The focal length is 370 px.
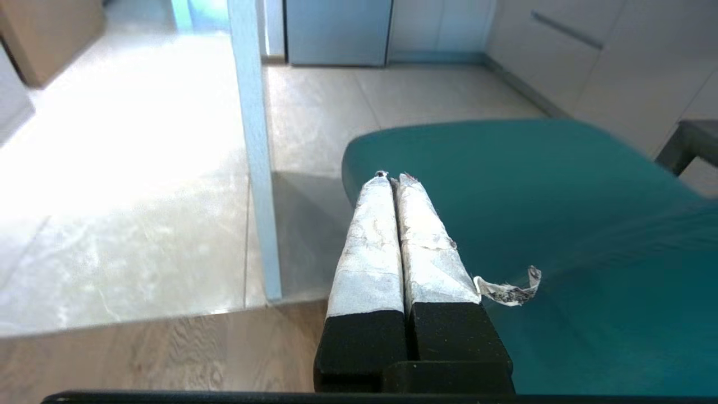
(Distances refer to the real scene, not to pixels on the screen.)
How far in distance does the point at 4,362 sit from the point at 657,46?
2261mm

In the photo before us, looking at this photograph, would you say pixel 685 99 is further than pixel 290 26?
No

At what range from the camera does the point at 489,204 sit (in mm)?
396

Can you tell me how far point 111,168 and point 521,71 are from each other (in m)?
2.21

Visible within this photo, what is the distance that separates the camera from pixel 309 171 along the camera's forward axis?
1466 mm

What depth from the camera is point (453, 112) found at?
6.607 feet

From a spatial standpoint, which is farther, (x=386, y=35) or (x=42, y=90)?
(x=386, y=35)

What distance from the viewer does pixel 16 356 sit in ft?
2.67

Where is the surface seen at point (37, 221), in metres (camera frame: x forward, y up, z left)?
(1.131, -0.054, 1.022)

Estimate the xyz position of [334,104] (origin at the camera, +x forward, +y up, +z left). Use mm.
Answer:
(1952, 538, 144)

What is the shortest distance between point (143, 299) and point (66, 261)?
0.939ft

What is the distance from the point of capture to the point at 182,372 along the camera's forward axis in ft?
2.70

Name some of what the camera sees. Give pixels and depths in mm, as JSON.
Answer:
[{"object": "teal stool", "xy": [561, 224], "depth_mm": 378}]

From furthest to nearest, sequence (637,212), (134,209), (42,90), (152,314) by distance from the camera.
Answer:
(42,90)
(134,209)
(152,314)
(637,212)

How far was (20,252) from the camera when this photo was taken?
3.384 feet

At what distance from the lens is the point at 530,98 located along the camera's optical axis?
2.16 meters

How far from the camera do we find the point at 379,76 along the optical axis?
2.31 meters

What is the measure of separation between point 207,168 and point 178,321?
2.229ft
